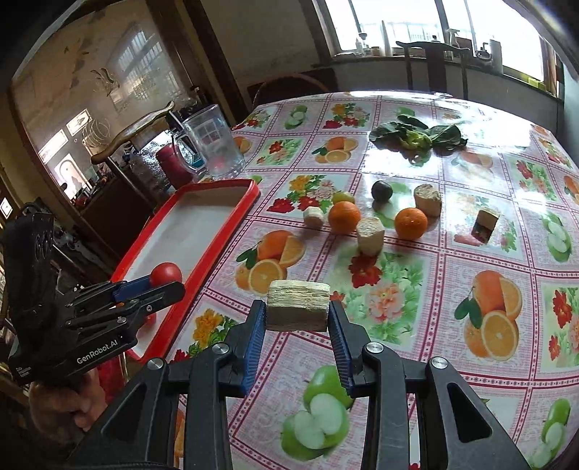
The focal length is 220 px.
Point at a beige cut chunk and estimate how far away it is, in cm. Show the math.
Location: (296, 304)
Opposite edges: (267, 304), (328, 308)
Span in pixels = √((328 − 267)² + (308 − 304)²) = 61 px
Physical span ≈ 3.1 cm
Depth = focal length × physical span ÷ span in pixels = 220 × 3.1 ÷ 61 = 11.2 cm
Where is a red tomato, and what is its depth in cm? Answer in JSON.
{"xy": [165, 273], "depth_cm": 17.1}
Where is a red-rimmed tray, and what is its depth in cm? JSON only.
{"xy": [194, 226], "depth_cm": 34.7}
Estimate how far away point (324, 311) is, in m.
0.107
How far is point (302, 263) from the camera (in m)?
0.239
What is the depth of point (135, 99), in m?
1.191
